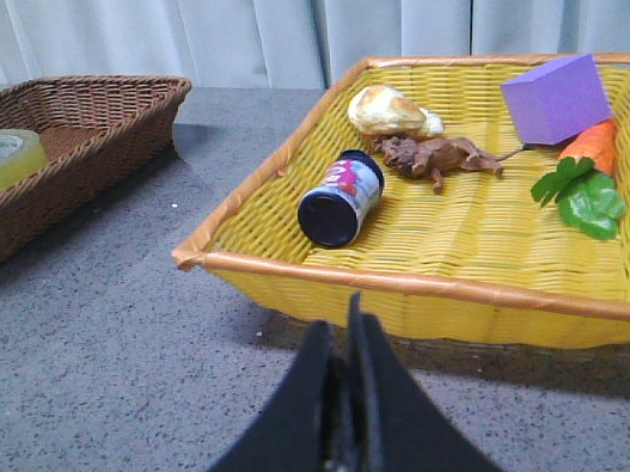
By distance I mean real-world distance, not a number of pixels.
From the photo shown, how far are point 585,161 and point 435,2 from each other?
1.158ft

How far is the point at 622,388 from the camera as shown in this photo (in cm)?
31.2

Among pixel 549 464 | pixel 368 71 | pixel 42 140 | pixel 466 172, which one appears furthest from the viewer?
pixel 42 140

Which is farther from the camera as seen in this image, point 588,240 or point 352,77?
point 352,77

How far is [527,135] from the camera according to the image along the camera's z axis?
0.530 metres

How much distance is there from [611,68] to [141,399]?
0.507 m

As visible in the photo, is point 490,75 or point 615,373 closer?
point 615,373

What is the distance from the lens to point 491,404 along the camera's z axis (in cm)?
31.3

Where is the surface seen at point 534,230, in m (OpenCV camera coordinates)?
(0.164, -0.005, 0.435)

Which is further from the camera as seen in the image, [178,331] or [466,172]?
[466,172]

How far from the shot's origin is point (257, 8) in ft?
2.515

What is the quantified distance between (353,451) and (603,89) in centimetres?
49.1

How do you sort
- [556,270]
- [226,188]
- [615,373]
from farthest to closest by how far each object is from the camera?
[226,188], [556,270], [615,373]

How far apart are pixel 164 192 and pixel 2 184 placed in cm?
13.4

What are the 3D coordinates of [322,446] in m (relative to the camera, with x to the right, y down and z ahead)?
(0.001, 0.026, 0.074)

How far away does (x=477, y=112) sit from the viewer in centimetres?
60.6

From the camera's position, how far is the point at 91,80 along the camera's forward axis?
0.701 metres

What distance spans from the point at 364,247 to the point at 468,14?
1.333ft

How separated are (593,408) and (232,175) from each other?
15.61 inches

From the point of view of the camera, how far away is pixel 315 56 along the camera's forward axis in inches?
30.89

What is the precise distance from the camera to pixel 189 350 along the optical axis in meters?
0.375

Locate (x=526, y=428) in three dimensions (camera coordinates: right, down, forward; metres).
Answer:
(0.106, 0.096, 0.298)

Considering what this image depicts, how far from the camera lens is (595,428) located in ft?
0.966
